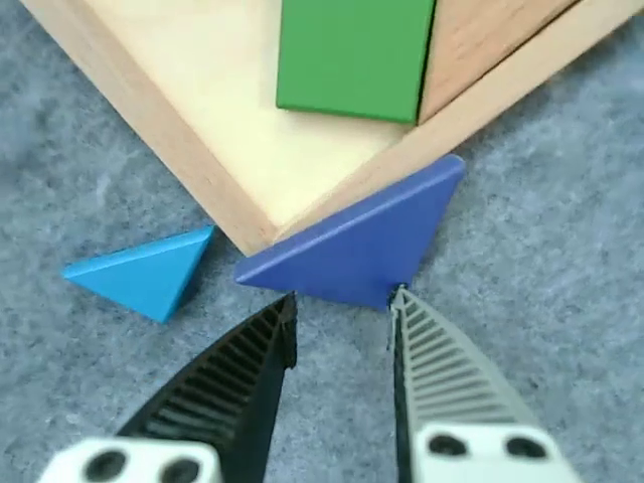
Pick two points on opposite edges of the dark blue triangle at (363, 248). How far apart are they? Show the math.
Physical size ≈ 2.8 cm
Opposite edges: (343, 209), (388, 295)
Apparent size = √((388 − 343)² + (295 − 209)²) = 97 px
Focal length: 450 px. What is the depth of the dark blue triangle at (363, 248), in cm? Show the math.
Depth = focal length × physical size / apparent size = 450 × 2.8 / 97 = 13.0 cm
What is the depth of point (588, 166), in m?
0.123
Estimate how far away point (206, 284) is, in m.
0.144
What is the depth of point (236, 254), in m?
0.140
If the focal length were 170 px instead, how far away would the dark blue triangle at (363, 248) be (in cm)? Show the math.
Depth = focal length × physical size / apparent size = 170 × 2.8 / 97 = 4.9 cm
